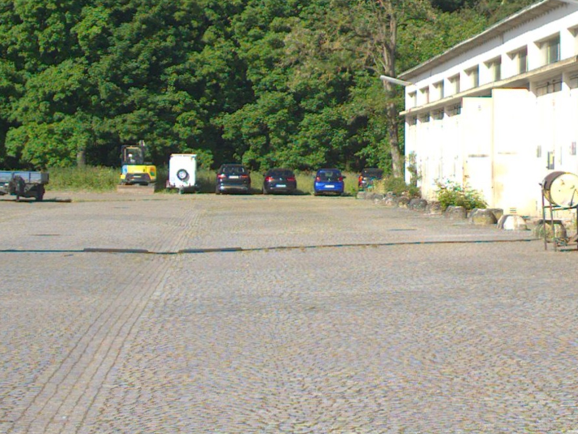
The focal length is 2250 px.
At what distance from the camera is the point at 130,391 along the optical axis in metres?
15.6

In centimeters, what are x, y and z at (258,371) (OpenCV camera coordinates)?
(-23, 114, 1676)

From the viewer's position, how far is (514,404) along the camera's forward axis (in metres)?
14.1

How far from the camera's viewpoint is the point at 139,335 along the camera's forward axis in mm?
20632

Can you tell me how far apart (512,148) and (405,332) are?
167 feet

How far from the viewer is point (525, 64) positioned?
2653 inches

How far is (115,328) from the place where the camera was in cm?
2123

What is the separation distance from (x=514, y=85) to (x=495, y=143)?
1.90 metres

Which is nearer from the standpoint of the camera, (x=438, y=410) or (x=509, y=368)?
(x=438, y=410)

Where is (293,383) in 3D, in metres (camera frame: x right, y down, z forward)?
(0.03, 1.16, 15.77)

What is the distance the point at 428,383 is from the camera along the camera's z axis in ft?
50.9

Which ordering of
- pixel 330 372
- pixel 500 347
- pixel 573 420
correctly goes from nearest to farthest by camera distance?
1. pixel 573 420
2. pixel 330 372
3. pixel 500 347

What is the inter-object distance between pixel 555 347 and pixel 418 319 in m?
3.43

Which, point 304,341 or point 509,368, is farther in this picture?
point 304,341

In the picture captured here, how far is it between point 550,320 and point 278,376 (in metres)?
5.35

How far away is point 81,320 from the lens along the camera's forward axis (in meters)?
22.1

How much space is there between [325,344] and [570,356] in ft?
7.79

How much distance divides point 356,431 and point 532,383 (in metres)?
2.72

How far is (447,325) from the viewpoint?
67.2 feet

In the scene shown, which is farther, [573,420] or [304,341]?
[304,341]

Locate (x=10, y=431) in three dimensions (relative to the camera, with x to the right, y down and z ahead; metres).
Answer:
(-1.64, 1.26, 13.33)

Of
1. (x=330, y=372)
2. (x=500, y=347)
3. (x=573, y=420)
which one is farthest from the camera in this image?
(x=500, y=347)

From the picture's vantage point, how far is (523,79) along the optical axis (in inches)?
2594
